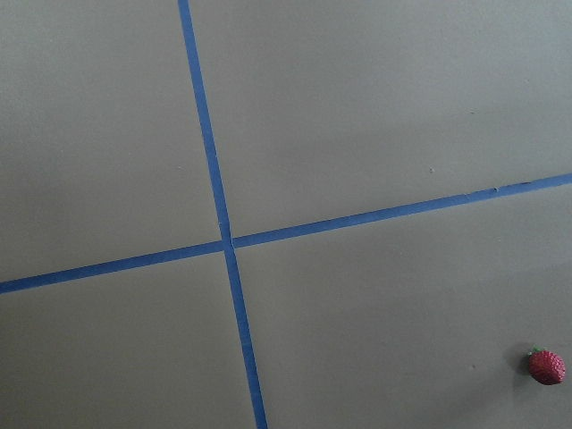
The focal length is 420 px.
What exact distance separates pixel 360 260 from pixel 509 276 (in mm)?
147

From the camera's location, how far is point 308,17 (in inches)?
15.92

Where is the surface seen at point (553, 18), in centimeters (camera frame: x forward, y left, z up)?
(42.1, -27.3, 20.3)

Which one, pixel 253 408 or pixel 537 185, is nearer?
pixel 253 408

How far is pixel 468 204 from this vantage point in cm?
40.3

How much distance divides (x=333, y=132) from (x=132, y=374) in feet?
0.95

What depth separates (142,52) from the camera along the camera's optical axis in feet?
1.29

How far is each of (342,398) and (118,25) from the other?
16.03 inches

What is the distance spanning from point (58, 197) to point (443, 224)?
1.182ft

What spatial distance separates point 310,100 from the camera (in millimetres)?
399

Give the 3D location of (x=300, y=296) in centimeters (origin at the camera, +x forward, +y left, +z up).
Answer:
(38.7, -1.3, -7.4)

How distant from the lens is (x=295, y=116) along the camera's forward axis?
397 millimetres

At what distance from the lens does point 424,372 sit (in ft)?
1.28

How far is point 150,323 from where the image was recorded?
1.234 ft

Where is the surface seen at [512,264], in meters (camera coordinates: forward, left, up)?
(0.402, -0.219, -0.046)

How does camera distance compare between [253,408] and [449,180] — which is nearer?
[253,408]

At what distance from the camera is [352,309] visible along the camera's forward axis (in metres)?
0.39

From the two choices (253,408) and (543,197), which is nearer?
(253,408)

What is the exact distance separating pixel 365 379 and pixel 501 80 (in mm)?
320

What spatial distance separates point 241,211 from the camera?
15.28 inches

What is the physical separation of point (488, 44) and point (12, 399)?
0.56 metres
